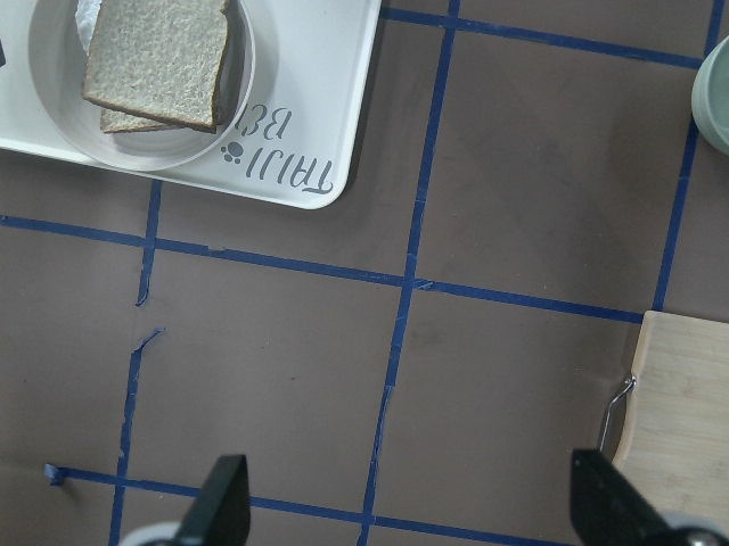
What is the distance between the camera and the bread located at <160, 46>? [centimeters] 43.4 centimeters
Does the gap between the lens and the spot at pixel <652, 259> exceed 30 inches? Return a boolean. False
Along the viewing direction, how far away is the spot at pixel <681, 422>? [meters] 0.495 meters
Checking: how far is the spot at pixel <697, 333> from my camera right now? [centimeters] 49.0 centimeters
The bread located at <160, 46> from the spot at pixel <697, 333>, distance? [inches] 21.3 inches
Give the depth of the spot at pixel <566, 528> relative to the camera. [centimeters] 52.0 centimeters
